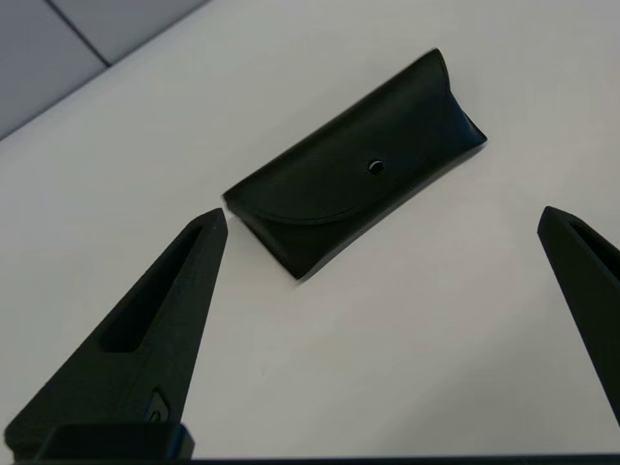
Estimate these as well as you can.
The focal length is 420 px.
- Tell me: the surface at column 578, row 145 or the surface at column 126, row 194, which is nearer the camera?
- The surface at column 578, row 145, I think.
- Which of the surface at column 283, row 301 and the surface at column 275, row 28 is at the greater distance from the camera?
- The surface at column 275, row 28 is the more distant one.
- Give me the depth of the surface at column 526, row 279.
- It's roughly 25.3 centimetres from the lens.
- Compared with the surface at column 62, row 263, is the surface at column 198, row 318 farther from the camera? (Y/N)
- N
